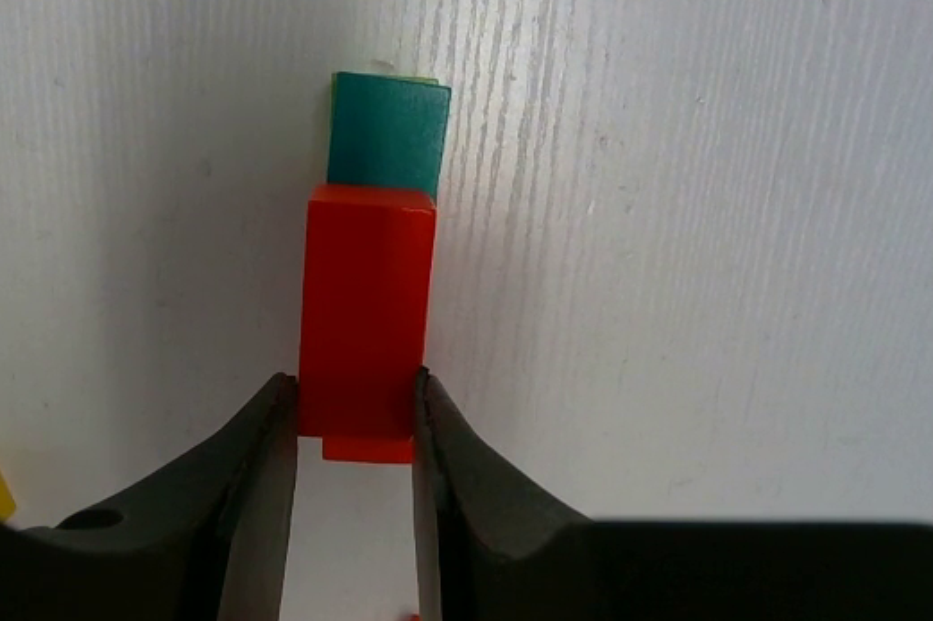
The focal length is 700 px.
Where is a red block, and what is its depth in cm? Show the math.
Location: (369, 231)
Endpoints: (303, 319), (424, 327)
Size in the image = √((424 - 303)² + (327 - 319)²) = 121 px
Actual size ≈ 2.4 cm
Depth = focal length · actual size / size in the image = 700 · 2.4 / 121 = 13.9 cm
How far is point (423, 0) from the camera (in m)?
0.180
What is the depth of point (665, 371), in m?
0.211
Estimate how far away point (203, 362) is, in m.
0.207
